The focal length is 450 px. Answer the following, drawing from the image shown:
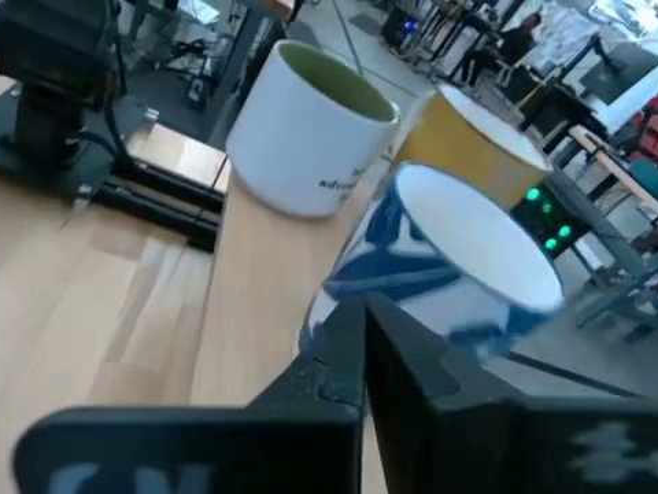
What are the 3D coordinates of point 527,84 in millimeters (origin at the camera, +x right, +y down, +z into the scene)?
(1730, -1422, 3943)

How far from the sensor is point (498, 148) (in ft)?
0.91

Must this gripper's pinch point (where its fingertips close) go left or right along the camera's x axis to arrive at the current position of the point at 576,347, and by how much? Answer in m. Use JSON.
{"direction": "right", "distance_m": 1.472}

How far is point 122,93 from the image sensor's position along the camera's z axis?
1.799 ft

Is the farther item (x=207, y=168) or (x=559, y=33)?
(x=559, y=33)

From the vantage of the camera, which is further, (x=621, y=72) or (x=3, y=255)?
(x=621, y=72)

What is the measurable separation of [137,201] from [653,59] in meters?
3.90

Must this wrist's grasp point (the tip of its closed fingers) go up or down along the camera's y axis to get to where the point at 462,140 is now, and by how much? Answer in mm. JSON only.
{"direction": "up", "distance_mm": 85}

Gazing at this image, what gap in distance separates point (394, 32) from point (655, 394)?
4355 mm

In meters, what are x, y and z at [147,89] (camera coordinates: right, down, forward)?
(-0.727, -0.627, 1.739)

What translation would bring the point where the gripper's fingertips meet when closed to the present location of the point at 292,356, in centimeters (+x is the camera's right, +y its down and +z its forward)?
(-2.5, 3.9, 12.1)

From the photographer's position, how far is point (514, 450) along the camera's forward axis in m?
0.04

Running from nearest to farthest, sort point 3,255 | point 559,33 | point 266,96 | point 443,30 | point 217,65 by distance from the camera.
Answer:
1. point 266,96
2. point 3,255
3. point 217,65
4. point 559,33
5. point 443,30

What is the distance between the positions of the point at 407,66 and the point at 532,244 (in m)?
5.49

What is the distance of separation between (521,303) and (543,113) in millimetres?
4088

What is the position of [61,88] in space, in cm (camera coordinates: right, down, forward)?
(-22.3, -13.2, 35.8)

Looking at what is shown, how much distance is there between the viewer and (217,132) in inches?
89.48

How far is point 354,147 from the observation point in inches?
11.47

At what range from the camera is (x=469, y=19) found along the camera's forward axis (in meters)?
4.72

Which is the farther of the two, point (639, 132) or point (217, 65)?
point (639, 132)

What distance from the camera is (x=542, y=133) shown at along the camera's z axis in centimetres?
378.2

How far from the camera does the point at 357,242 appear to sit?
191 mm

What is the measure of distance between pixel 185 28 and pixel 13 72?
7.649ft

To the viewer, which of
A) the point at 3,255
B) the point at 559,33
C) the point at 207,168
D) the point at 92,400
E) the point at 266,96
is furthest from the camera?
the point at 559,33

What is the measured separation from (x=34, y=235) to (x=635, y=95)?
13.027ft

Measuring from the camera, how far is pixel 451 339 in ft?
0.55

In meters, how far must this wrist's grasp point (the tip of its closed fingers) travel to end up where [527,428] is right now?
0.07
